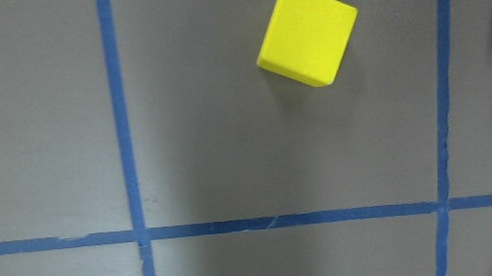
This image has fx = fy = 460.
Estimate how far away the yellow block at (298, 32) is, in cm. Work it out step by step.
Actual size ≈ 5.0 cm
Edge pixels: (269, 22), (344, 49)
Apparent size = √((344 − 269)² + (49 − 22)²) = 80 px
Distance = focal length × actual size ÷ apparent size = 460 × 5.0 ÷ 80 = 28.8 cm
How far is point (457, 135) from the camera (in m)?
0.362
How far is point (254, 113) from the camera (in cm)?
34.7
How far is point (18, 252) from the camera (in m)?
0.356
